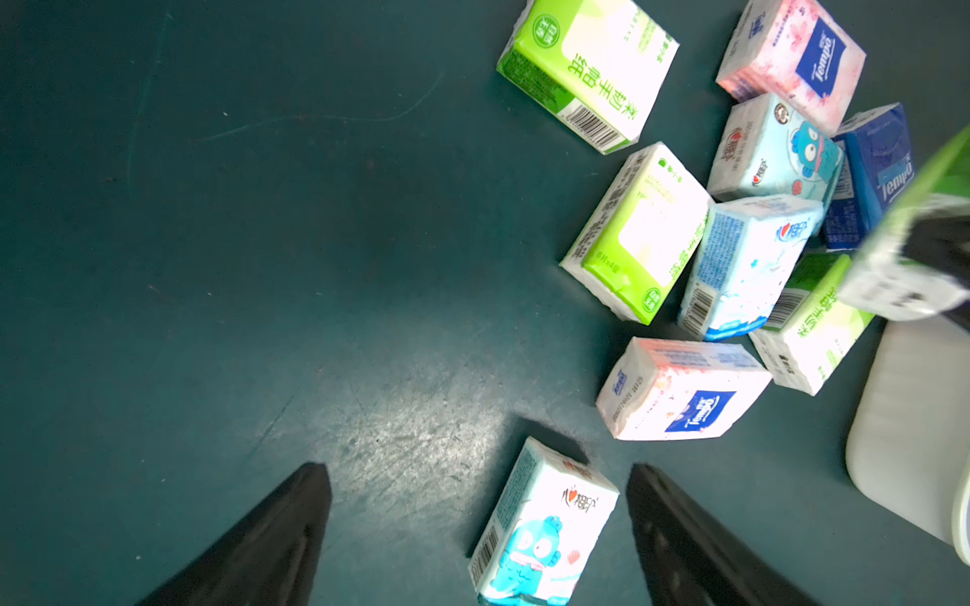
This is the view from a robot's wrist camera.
Query: With scissors working up from the picture's bottom, which of the green packet seen at [587, 55] or the light blue cartoon packet seen at [557, 501] do they reach first?
Result: The light blue cartoon packet
Query: With the picture turned half a revolution, where would the gripper lie relative to the green packet seen at [587, 55], right or left?
Result: Right
